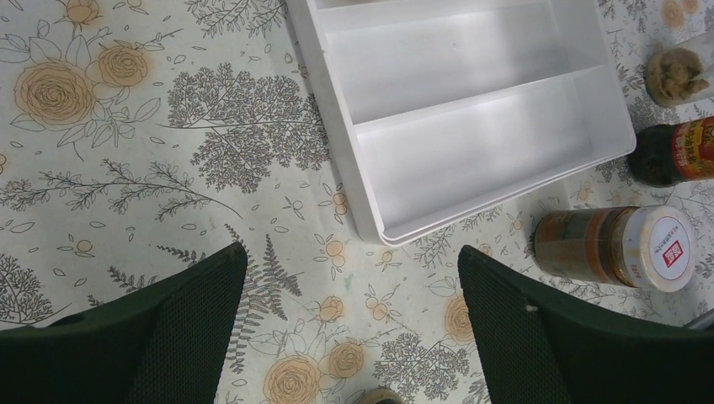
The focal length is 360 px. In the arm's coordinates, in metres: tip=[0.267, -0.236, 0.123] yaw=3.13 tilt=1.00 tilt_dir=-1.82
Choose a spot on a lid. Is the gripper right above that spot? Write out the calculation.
Lid: at (658, 237)
Going straight down, the gripper lands at: (298, 245)
Gap right in the picture ≈ 0.229 m
Gap up in the picture ≈ 0.007 m
Picture right, in the arm's axes = (cos(yaw), sin(yaw)) = (cos(3.13), sin(3.13)) = (-1.000, 0.012)
Picture up, in the arm's axes = (-sin(yaw), cos(yaw)) = (-0.012, -1.000)
Move = gap right × picture right + gap up × picture up = 0.229 × (-1.000, 0.012) + 0.007 × (-0.012, -1.000) = (-0.229, -0.004) m
New position = tip + move = (0.267, -0.236) + (-0.229, -0.004) = (0.038, -0.240) m
Length of the move = √((-0.229)² + (-0.004)²) = 0.229 m
Lined up (within 0.02 m)? 0.229 ≥ 0.02, so no
